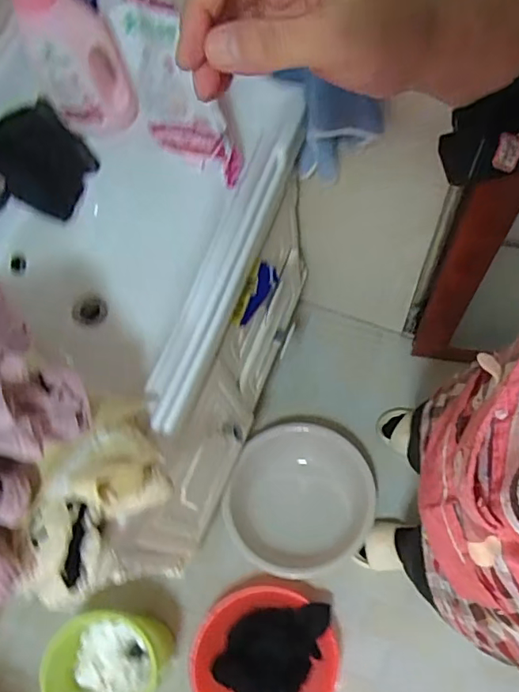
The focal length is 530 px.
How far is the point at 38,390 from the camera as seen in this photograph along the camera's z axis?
24.30 inches

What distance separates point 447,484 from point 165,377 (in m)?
0.442

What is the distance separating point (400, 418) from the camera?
4.541 feet

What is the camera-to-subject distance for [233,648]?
116.1 centimetres

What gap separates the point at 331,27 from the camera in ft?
0.875

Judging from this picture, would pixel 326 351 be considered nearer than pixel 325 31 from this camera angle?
No

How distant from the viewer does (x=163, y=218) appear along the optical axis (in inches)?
37.99

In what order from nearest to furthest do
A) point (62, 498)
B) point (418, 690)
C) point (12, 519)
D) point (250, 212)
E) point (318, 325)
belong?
point (12, 519)
point (62, 498)
point (250, 212)
point (418, 690)
point (318, 325)

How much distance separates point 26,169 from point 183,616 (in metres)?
1.098

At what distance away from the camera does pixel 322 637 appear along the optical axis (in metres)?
1.205

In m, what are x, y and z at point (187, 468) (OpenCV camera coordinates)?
(-0.134, 0.236, 0.980)

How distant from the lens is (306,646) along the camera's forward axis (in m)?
1.186

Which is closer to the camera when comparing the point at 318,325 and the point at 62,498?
the point at 62,498

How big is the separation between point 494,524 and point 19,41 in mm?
855

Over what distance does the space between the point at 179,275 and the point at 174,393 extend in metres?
0.303

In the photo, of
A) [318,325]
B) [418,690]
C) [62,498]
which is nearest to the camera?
[62,498]

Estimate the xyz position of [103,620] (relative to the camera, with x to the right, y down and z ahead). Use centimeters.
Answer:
(-34.0, 59.8, 108.3)

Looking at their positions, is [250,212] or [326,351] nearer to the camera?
[250,212]

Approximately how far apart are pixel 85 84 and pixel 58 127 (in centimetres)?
9.2

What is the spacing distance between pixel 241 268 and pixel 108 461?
0.451 metres

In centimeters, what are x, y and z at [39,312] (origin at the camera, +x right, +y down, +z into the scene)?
(-36.5, -4.3, 95.7)

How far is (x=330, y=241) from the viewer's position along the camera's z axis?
4.276 feet

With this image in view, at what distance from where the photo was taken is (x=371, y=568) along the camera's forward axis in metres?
1.243
